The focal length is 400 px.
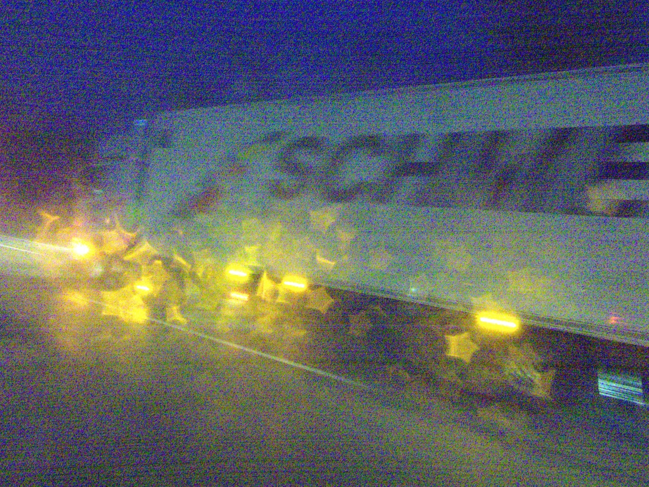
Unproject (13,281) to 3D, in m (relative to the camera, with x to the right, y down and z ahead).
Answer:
(-7.05, 0.82, 8.89)

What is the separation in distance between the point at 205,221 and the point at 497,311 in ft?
17.6

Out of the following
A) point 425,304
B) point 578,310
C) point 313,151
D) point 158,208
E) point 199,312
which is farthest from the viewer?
point 158,208

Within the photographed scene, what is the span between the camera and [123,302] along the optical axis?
7947 millimetres

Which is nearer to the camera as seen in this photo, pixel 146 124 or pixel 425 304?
pixel 425 304

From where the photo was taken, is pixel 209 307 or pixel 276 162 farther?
pixel 209 307

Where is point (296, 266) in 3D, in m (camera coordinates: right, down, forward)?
(-0.46, 0.37, 6.52)

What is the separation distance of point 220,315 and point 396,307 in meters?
3.28

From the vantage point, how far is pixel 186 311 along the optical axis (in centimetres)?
817

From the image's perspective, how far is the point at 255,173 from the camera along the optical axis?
7163mm

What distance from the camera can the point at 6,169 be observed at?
200ft

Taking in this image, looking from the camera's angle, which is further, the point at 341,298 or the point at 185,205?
the point at 185,205

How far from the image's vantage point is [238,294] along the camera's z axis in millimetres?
7477

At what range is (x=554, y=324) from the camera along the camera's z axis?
471 cm

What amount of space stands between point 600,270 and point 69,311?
25.8 feet

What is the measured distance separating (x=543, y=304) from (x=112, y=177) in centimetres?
929

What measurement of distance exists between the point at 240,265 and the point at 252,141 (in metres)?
2.16

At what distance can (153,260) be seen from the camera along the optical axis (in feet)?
28.2

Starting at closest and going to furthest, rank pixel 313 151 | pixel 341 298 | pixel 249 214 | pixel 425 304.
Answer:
pixel 425 304
pixel 341 298
pixel 313 151
pixel 249 214

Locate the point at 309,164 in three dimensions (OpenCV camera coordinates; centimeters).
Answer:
(-26, -126, 663)

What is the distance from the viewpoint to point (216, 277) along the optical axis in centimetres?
738

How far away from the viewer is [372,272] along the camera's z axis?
589 centimetres

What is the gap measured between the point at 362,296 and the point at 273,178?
2.56 meters
